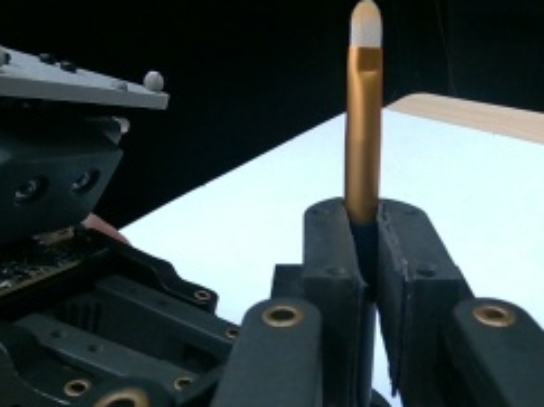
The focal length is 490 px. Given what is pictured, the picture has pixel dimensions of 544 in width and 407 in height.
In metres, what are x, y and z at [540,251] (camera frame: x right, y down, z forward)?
(0.189, 0.034, 0.324)

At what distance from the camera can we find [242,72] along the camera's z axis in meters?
1.368

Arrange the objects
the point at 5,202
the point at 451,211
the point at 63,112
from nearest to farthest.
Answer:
1. the point at 5,202
2. the point at 63,112
3. the point at 451,211

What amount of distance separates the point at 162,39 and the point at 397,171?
2.923 ft

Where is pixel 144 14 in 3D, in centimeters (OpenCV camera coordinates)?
(-28.8, -43.2, 114.8)

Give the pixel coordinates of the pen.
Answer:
[361,110]

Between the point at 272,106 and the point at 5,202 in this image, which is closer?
the point at 5,202

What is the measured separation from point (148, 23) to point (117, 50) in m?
0.099

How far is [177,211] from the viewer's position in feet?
1.663

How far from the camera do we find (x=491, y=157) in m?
0.446

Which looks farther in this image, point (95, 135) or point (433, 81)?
point (433, 81)

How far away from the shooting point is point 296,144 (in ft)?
1.887

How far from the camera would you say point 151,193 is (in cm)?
128.7

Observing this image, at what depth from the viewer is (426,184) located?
17.16 inches

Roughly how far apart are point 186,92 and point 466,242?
3.400 ft

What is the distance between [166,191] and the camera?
4.312 ft

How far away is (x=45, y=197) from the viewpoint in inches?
5.72

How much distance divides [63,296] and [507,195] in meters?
0.356
